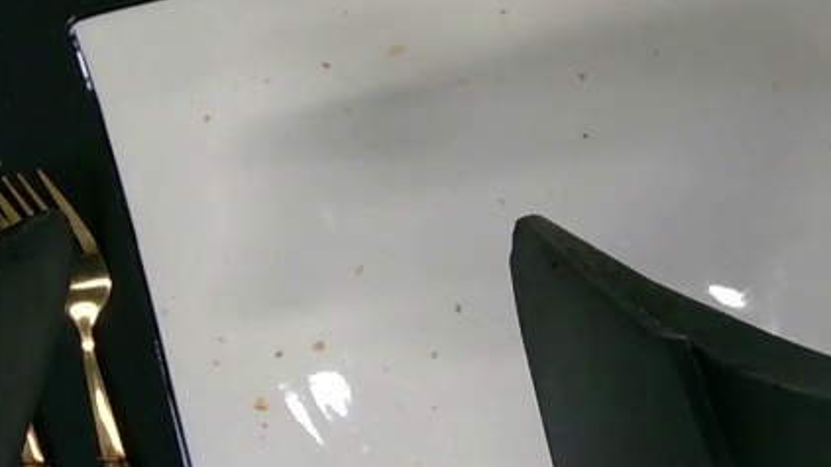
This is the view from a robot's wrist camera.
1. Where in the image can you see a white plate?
(458, 159)
